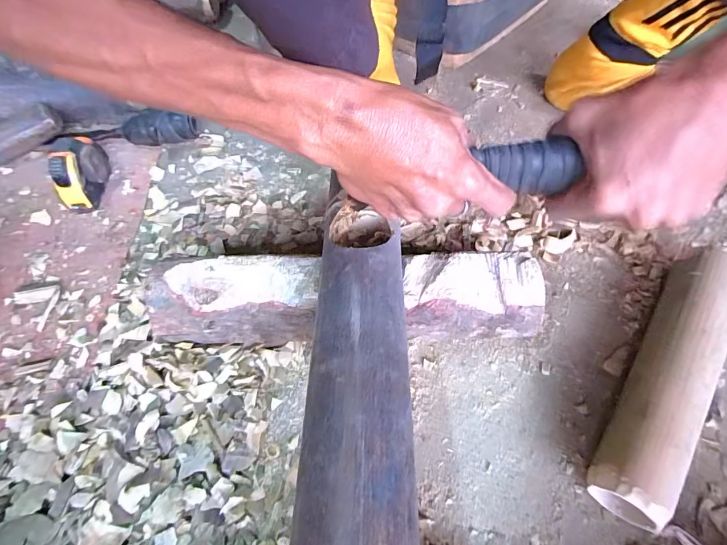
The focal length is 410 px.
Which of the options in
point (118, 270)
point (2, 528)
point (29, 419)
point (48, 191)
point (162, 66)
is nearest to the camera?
point (162, 66)

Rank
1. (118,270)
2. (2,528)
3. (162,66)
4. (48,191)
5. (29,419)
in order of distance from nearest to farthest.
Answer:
(162,66) < (2,528) < (29,419) < (118,270) < (48,191)

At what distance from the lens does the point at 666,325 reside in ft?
1.037

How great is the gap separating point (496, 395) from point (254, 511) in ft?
0.671

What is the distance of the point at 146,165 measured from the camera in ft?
1.562

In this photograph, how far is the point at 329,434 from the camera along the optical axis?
0.204 m

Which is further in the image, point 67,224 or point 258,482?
point 67,224

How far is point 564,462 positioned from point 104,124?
0.627 m

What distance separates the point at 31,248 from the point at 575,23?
2.510 feet

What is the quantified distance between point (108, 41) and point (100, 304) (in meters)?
0.254

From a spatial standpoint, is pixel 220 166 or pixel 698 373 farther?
pixel 220 166

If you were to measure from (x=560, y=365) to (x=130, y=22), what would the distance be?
37.7cm

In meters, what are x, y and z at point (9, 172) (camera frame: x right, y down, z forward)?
(-0.412, -0.116, 0.473)

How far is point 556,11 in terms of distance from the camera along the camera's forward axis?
0.621 m

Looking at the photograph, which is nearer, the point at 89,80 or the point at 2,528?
the point at 89,80

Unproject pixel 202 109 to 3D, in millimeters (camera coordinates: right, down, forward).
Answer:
(-90, -92, 229)

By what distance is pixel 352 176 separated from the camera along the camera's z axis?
9.79 inches

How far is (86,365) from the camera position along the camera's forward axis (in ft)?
1.149

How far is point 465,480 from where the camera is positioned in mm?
302

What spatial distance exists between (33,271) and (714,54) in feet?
1.782

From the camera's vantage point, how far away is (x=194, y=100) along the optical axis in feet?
0.740

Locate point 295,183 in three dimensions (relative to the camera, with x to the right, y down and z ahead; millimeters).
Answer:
(-77, -101, 461)

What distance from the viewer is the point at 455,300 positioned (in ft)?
1.025
